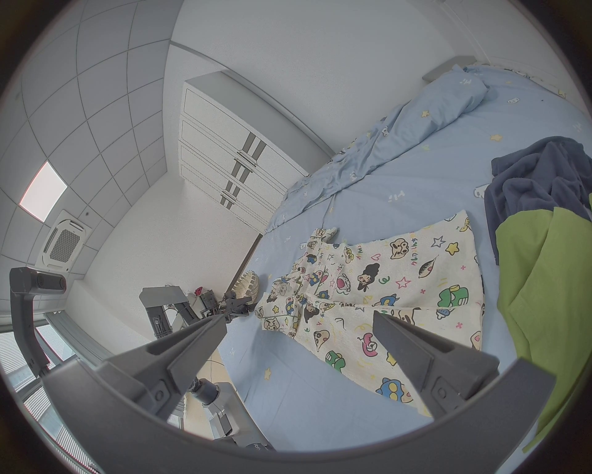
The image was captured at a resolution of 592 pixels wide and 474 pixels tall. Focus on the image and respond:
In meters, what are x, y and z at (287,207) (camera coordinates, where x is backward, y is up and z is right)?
(-1.164, 0.220, -0.061)

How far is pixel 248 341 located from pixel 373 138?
99.6cm

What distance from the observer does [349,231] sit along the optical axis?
0.480m

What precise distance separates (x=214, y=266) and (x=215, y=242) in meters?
0.543

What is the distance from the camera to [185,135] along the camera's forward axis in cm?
142.4

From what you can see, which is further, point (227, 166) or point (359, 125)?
point (227, 166)

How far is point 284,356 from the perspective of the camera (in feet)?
1.184

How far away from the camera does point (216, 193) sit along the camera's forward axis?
2.193m

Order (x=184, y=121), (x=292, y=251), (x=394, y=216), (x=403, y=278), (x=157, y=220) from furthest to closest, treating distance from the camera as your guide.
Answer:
(x=157, y=220) > (x=184, y=121) > (x=292, y=251) > (x=394, y=216) > (x=403, y=278)

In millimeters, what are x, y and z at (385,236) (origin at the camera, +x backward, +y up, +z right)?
(-351, 3, 216)

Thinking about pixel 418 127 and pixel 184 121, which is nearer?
pixel 418 127

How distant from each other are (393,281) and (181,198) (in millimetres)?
4140

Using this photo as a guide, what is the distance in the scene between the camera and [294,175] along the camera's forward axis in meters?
1.477

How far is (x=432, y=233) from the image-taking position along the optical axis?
247 mm

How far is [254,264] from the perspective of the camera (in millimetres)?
1140

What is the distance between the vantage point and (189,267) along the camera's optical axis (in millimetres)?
2980

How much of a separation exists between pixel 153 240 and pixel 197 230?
98.0cm

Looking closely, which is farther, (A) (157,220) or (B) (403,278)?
(A) (157,220)

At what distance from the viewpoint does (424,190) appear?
315 mm

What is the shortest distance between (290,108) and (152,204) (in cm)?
346.8

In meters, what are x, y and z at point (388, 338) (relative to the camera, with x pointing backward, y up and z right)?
(-0.068, -0.053, 0.049)

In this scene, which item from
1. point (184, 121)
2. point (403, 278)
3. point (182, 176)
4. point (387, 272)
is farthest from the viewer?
point (182, 176)

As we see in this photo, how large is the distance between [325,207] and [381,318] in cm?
69.6
